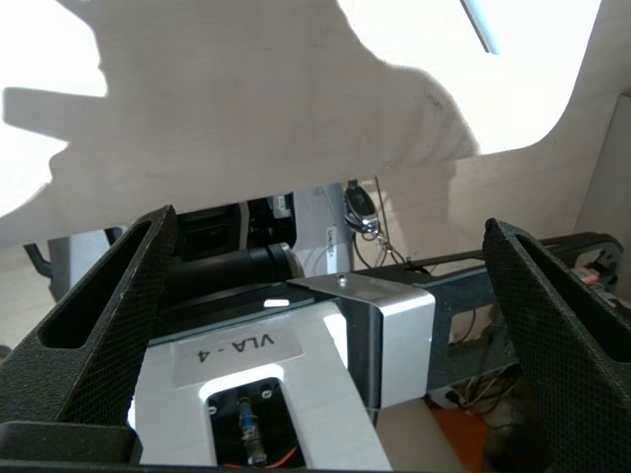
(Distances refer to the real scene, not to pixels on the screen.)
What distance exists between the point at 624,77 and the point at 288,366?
3.874 feet

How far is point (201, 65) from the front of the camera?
0.134m

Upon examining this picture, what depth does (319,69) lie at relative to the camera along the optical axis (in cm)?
14.8

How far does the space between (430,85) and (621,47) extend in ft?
3.874

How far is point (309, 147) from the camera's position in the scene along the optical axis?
0.163m

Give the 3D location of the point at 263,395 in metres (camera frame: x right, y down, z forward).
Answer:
(-0.039, 0.121, 0.322)

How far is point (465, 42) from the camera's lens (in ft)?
0.528

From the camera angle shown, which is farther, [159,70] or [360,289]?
[360,289]

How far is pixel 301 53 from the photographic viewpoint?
14.3cm

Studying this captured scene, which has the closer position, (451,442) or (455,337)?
(455,337)

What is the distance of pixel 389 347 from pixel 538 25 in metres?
0.289

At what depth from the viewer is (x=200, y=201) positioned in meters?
0.161

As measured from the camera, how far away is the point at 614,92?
1.089 m

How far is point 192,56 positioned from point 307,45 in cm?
3.7

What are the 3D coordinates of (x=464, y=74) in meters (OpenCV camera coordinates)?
(0.057, -0.063, 0.168)

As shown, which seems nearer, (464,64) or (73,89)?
(73,89)

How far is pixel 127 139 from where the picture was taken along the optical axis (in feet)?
0.454
